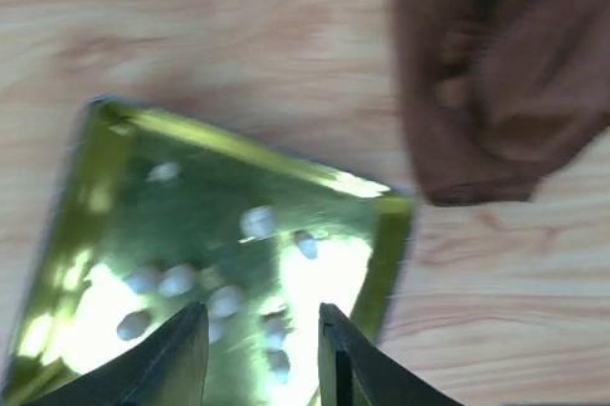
hand lateral shift for the gold rectangular tin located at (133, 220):
8.0 centimetres to the left
the gold rectangular tin depth estimate:
30.9 centimetres
